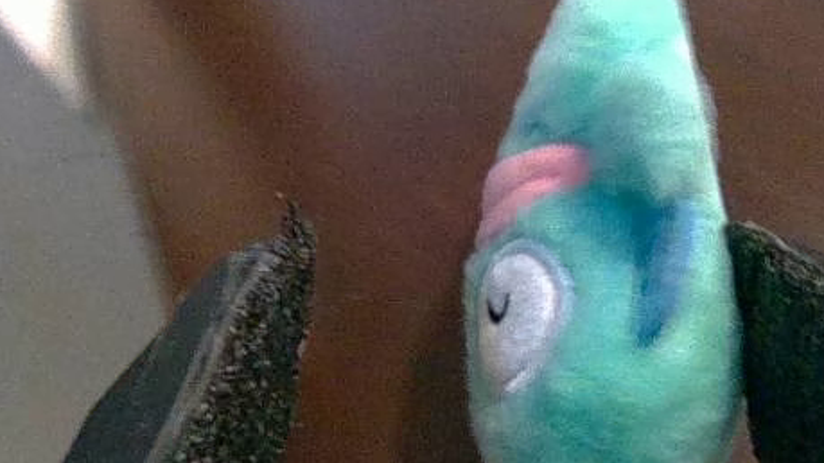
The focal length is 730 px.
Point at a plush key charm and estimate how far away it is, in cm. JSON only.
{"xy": [600, 316], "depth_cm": 9.5}
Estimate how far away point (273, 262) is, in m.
0.093
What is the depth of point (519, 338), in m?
0.102
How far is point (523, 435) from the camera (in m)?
0.096
